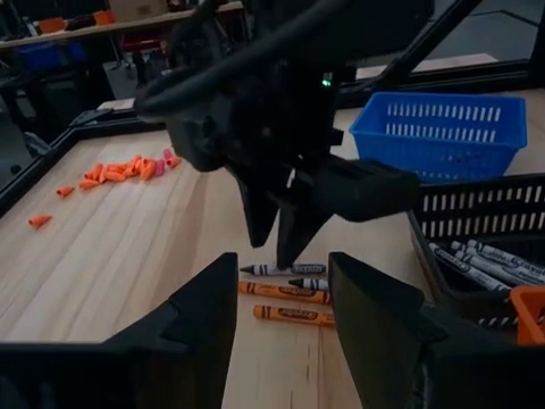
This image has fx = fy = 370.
Query: Suppose the picture is rotated 270 degrees clockwise. Is the black tray at pixel [543, 215] then in the bottom or top half?
Result: top
Query: If a crop mistakenly cut the white-and-black crayon at pixel [470, 272] out of the photo, which half was removed, right or left?
Result: right
